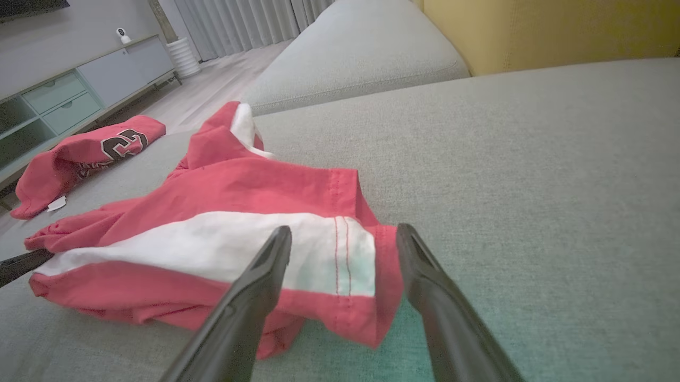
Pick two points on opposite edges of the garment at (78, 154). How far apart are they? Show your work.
Physical span ≈ 6.7 cm
Edges: (68, 137), (90, 174)
Apparent span = sqrt((90 - 68)^2 + (174 - 137)^2) = 43 px
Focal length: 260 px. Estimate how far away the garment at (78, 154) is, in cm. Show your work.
Distance = focal length * physical span / apparent span = 260 * 6.7 / 43 = 40.5 cm
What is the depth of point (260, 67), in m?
2.50
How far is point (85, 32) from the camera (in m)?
2.15
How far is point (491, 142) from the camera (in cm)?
22.5
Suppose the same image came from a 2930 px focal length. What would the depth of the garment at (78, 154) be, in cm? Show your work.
Distance = focal length * physical span / apparent span = 2930 * 6.7 / 43 = 456.5 cm
